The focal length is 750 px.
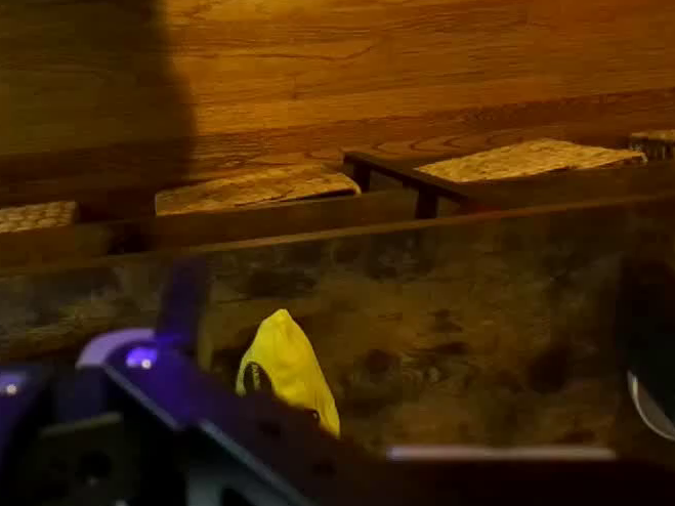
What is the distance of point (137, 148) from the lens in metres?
1.423

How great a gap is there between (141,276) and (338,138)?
2.936ft

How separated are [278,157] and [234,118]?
118 mm

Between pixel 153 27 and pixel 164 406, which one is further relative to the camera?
pixel 153 27

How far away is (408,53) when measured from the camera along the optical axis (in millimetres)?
1510

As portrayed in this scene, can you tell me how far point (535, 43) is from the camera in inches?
61.93

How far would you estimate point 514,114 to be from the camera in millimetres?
1603

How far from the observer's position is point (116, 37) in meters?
1.360

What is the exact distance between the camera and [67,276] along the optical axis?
66.4 cm

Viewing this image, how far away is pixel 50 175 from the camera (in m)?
1.396

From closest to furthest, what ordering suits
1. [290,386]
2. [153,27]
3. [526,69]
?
[290,386]
[153,27]
[526,69]

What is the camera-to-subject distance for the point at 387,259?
73.5 cm

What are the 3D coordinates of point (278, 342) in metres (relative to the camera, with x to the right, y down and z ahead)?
(-0.053, 0.078, 0.659)

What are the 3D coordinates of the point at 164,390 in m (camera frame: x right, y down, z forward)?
(-0.024, 0.019, 0.103)

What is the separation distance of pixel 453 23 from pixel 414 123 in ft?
0.695

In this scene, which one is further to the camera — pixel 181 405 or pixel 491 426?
pixel 491 426

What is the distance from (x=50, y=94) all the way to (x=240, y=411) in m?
1.402

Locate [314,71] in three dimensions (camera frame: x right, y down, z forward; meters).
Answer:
(-0.046, -0.359, 1.472)

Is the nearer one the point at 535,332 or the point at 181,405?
the point at 181,405

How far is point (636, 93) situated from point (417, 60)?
1.648 feet

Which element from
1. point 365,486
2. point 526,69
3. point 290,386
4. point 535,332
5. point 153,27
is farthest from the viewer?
point 526,69

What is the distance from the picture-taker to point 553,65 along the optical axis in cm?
159.6

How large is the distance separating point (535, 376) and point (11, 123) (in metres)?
1.047
